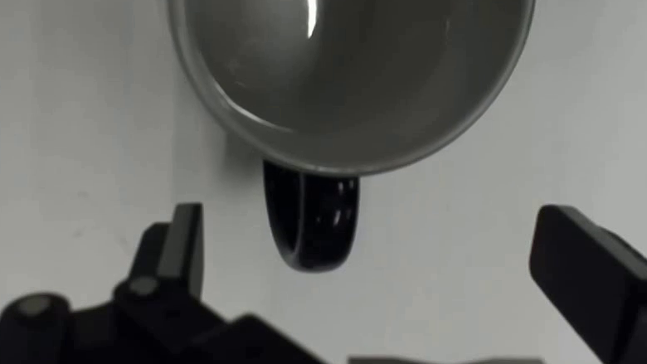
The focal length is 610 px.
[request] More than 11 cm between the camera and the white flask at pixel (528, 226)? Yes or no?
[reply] This photo doesn't show any white flask.
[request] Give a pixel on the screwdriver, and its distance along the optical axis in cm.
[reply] The camera can't see the screwdriver from here.
